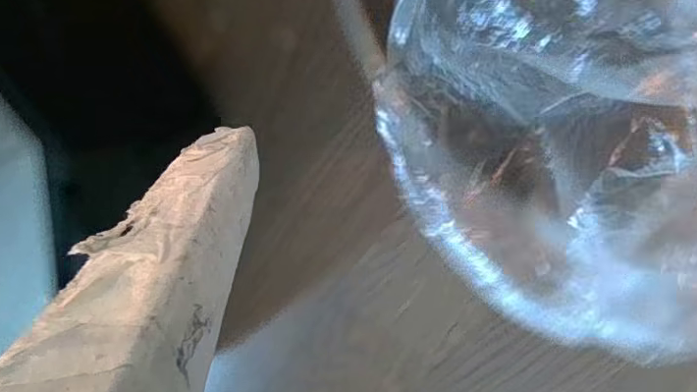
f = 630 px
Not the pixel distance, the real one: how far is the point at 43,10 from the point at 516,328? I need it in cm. around 46 cm
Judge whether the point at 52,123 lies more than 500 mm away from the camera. nope
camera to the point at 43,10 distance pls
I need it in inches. around 15 in
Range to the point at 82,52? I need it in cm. around 41 cm
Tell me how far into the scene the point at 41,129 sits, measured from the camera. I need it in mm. around 360 mm
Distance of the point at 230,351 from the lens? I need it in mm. around 765 mm
